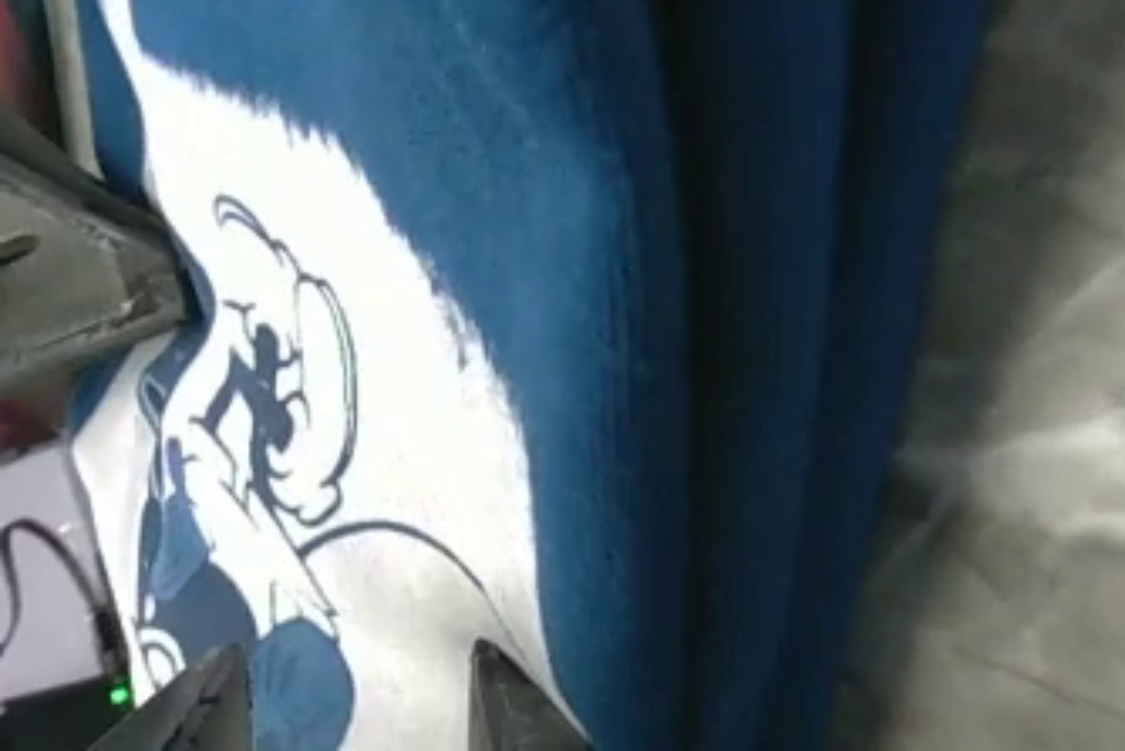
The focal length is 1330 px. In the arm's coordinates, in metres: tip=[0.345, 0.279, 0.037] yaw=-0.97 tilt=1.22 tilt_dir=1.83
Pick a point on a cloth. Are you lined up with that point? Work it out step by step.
Cloth: at (530, 52)
Going straight down, the gripper lands at: (423, 664)
Offset right in the image ≈ 0.031 m
Offset up in the image ≈ 0.075 m
Image right, in the arm's axes = (cos(yaw), sin(yaw)) = (cos(-0.97), sin(-0.97)) = (0.565, -0.825)
Image up, in the arm's axes = (-sin(yaw), cos(yaw)) = (0.825, 0.565)
Move = offset right × image right + offset up × image up = 0.031 × (0.565, -0.825) + 0.075 × (0.825, 0.565) = (0.079, 0.017) m
Target = tip + move = (0.345, 0.279) + (0.079, 0.017) = (0.424, 0.296) m
Distance to move = √(0.079² + 0.017²) = 0.081 m
Lined up (within 0.02 m)? 0.081 ≥ 0.02, so no
